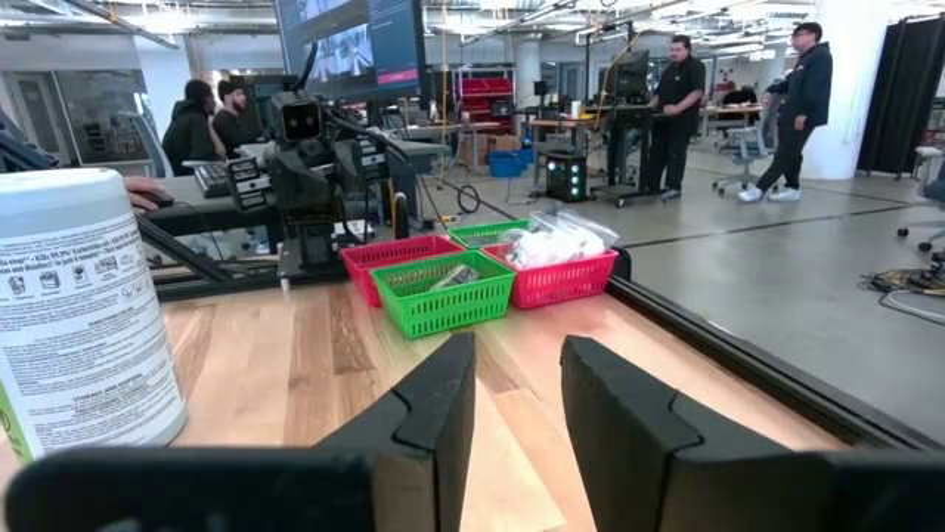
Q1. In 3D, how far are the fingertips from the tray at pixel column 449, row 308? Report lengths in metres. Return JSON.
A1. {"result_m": 0.437}

